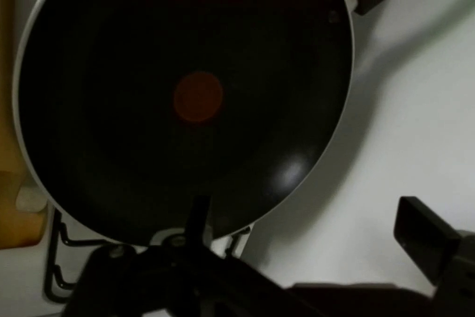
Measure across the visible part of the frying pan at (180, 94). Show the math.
Real span: about 25.9 cm
Opposite edges: (15, 122), (337, 122)
Span in pixels = 337 - 15 = 322 px
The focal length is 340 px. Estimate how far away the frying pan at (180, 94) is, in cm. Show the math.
Distance = focal length * real span / span in pixels = 340 * 25.9 / 322 = 27.3 cm
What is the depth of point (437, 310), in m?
0.076
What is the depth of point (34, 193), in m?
0.291
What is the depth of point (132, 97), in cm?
27.0
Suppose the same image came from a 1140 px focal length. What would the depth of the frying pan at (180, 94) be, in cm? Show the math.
Distance = focal length * real span / span in pixels = 1140 * 25.9 / 322 = 91.7 cm
